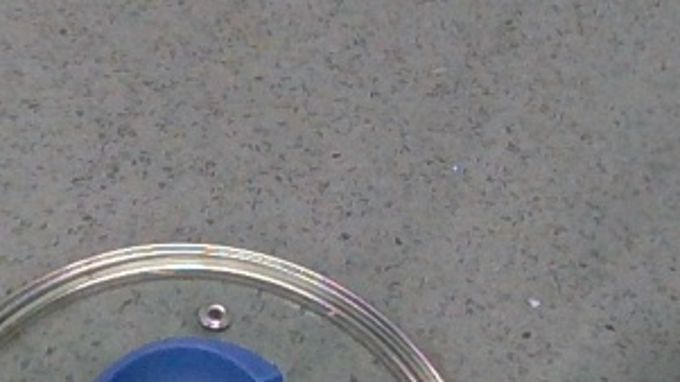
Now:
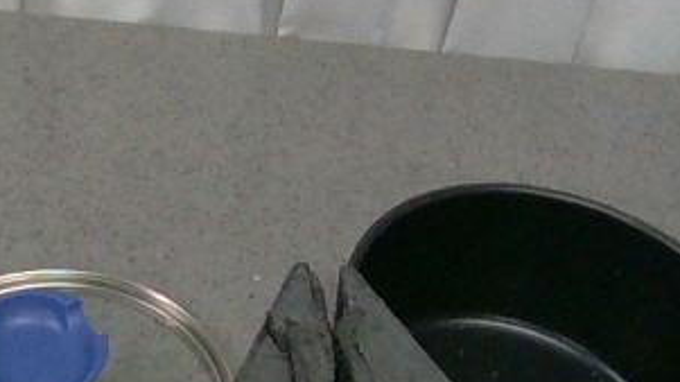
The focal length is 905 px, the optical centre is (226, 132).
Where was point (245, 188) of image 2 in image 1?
[522, 136]
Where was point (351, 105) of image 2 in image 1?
out of view
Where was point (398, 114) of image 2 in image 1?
out of view
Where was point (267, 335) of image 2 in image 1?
on the gripper
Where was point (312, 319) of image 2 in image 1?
on the gripper
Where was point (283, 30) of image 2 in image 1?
out of view
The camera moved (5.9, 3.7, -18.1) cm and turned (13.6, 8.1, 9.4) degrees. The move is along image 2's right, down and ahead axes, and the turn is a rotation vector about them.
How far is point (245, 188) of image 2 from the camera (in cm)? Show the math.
In image 1: (522, 136)
Lens distortion: small
With the camera's turn undone = (522, 136) rotated by (-13.6, -8.1, -9.4) degrees = (405, 312)
Shift in x = 405 - 245 = 160 px
Pixels from centre = 405 - 226 = 179 px
Depth = (focal length * move right - pixels from centre * move ahead) / shift = (905 * 5.9 - 179 * (-18.1)) / 160 = (5339.5 - (-3239.9)) / 160 = 8579.4 / 160 = 53.6 cm
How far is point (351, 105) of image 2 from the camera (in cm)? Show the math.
In image 1: out of view, so can't triangulate
Estimated depth ~ 61.3 cm
